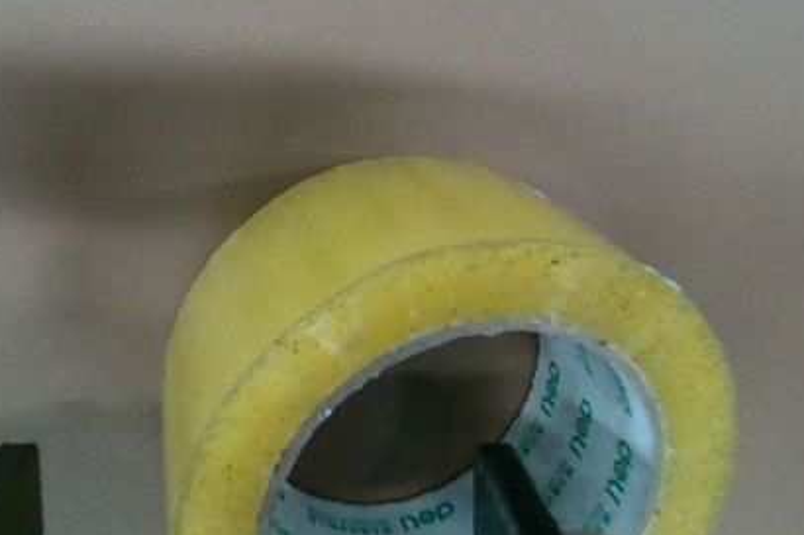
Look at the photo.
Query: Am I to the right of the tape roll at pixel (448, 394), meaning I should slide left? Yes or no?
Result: No.
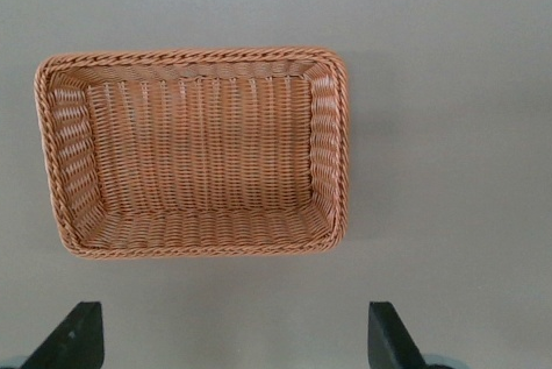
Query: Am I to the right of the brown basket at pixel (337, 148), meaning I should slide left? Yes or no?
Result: No.
